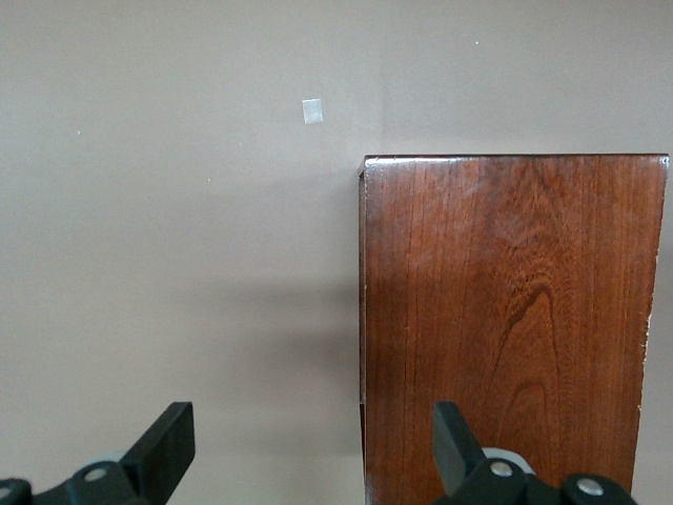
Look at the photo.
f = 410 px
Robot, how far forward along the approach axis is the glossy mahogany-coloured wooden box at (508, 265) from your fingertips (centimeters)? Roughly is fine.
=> 19
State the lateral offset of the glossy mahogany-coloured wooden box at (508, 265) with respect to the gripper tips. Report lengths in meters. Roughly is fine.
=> right 0.16
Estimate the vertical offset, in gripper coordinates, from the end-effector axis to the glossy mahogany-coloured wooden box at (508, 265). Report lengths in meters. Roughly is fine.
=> up 0.04
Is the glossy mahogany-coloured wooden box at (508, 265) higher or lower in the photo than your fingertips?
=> higher
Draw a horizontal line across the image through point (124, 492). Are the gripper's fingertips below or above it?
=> above
